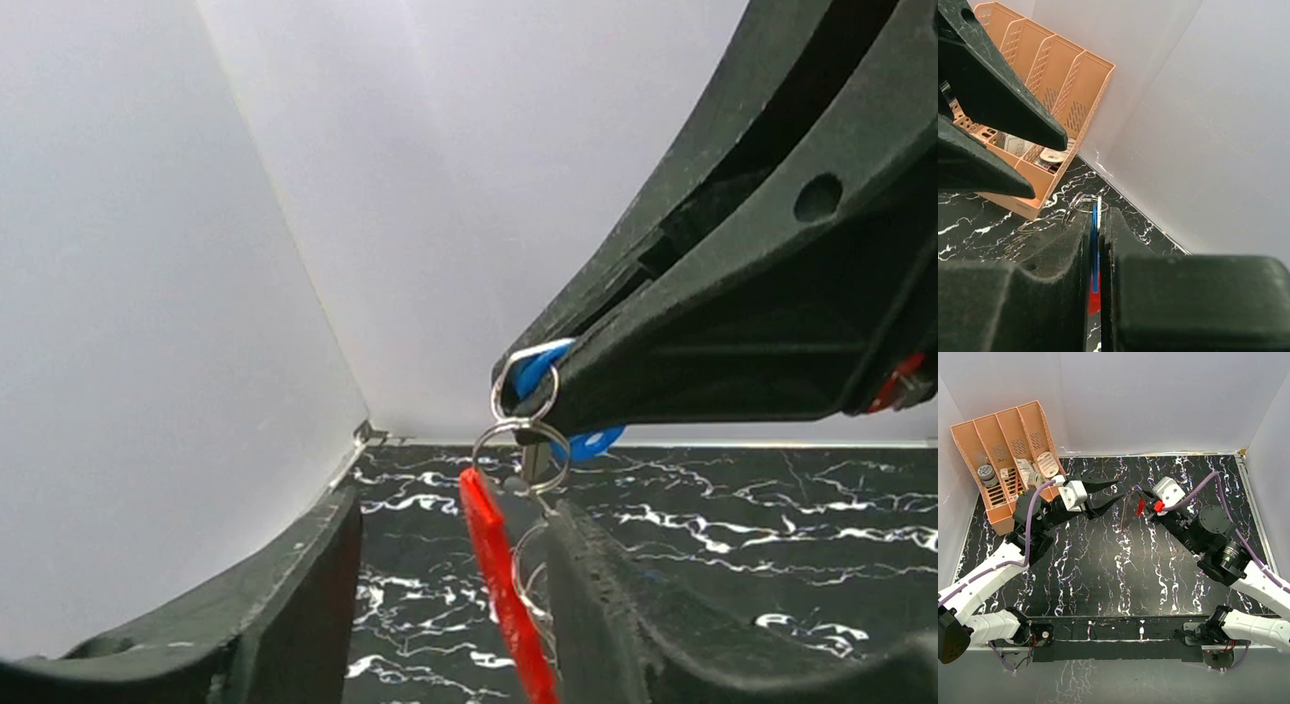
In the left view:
How far apart are the jaw tips and the keys near column 533, row 368? Answer: About 1.6 inches.
